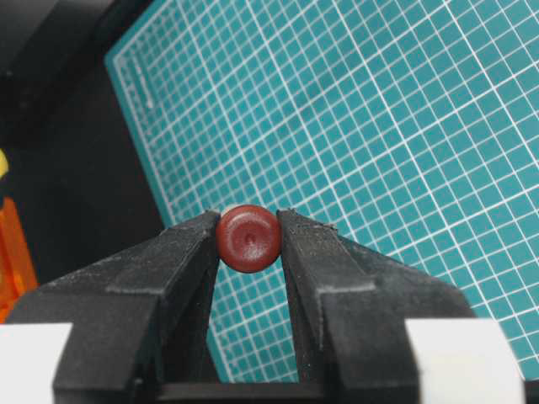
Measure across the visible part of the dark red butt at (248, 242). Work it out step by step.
True size ≈ 1.9 cm
Endpoints: (248, 204), (248, 273)
Apparent size = 273 − 204 = 69 px
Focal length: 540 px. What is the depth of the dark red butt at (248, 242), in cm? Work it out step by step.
Depth = focal length × true size ÷ apparent size = 540 × 1.9 ÷ 69 = 14.9 cm
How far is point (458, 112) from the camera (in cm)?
26.8
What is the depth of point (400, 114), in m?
0.287
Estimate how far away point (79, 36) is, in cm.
44.5
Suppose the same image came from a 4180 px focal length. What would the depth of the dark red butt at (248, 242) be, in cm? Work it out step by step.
Depth = focal length × true size ÷ apparent size = 4180 × 1.9 ÷ 69 = 115.1 cm
